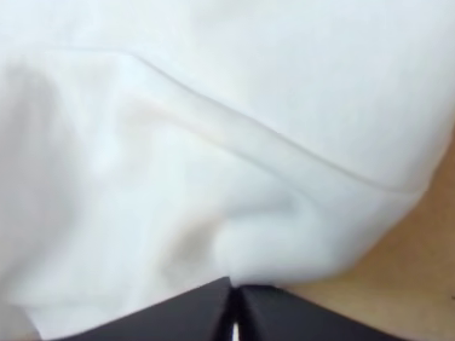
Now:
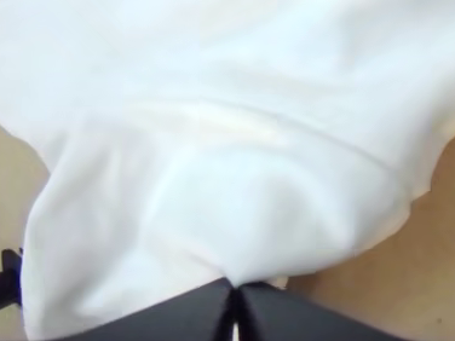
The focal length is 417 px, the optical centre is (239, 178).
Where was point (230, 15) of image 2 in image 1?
out of view
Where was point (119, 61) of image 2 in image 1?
out of view
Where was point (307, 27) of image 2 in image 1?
out of view
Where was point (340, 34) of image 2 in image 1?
out of view
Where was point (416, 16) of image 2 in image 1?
out of view
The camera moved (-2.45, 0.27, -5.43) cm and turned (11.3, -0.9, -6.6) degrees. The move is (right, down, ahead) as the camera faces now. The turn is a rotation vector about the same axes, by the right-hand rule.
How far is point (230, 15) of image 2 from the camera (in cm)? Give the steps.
In image 1: out of view, so can't triangulate
Depth ~ 16.3 cm
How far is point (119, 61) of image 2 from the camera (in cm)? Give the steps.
In image 1: out of view, so can't triangulate
Depth ~ 19.7 cm
